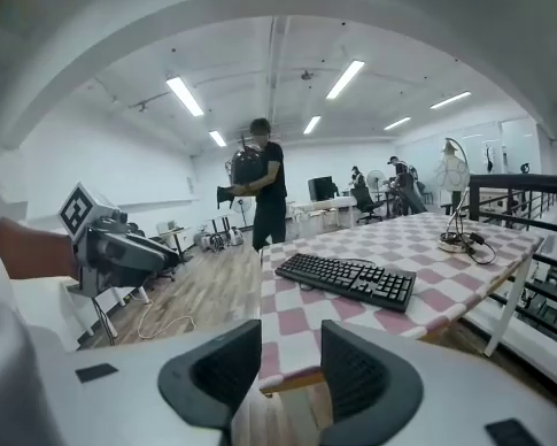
Q1. So how far away from us is the point at (244, 237) in this picture? Use a full sentence.
A1. In this image, the depth of the point at (244, 237) is roughly 523 centimeters.

Q2. Distance of the point at (164, 163) relative to the point at (184, 194)? Use a full sentence.
A2. The distance of the point at (184, 194) from the point at (164, 163) is about 121 centimeters.

Q3. How far does the point at (196, 110) lie from the point of view of this shot? Use a full sentence.
A3. The camera sees the point at (196, 110) at a depth of 281 centimeters.

Q4. Who's farther from the camera here, the point at (184, 194) or the point at (164, 163)? Use a full sentence.
A4. Between the point at (184, 194) and the point at (164, 163), the more distant from the lens is the point at (184, 194).

Q5. Which is closer to where the photo was taken from, the point at (383, 216) or the point at (223, 151)? Use a full sentence.
A5. In this photo, of the point at (383, 216) and the point at (223, 151), the one closer to the camera is the point at (383, 216).

Q6. Depth of the point at (196, 130) from the viewer? Use a full sentence.
A6. The z-distance from the camera to the point at (196, 130) is 461 centimeters.

